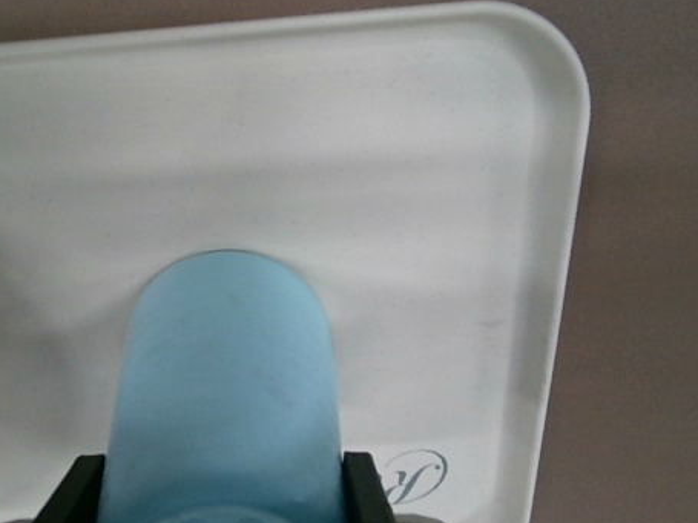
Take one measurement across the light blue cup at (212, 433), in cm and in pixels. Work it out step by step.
Physical size: about 5.4 cm
Opposite edges: (111, 433), (338, 433)
Size in the image = 338 - 111 = 227 px
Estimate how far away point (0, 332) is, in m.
0.193
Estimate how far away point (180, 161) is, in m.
0.173
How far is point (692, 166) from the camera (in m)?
0.182
